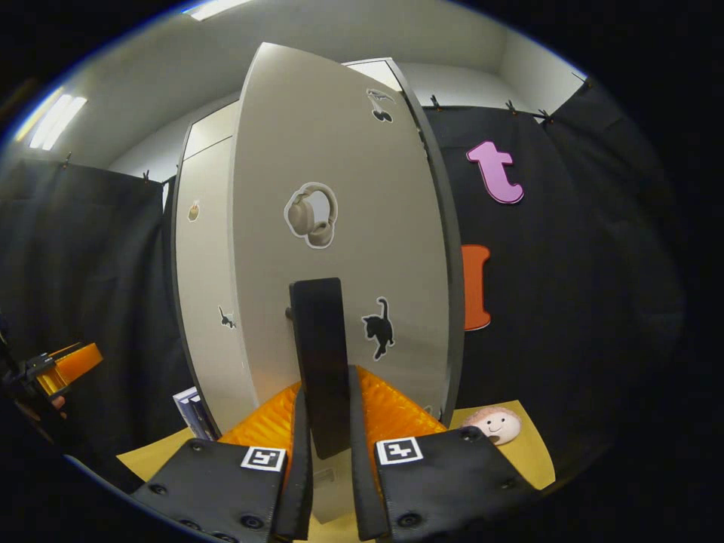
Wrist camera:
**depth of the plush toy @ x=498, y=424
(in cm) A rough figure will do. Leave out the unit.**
43

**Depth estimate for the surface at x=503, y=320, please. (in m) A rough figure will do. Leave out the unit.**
0.69

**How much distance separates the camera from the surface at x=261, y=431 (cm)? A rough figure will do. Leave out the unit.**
8

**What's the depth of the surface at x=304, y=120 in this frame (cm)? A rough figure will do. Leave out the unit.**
17

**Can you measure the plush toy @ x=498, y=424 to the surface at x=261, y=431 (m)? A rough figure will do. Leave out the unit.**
0.66

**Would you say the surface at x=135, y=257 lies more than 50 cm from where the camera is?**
Yes

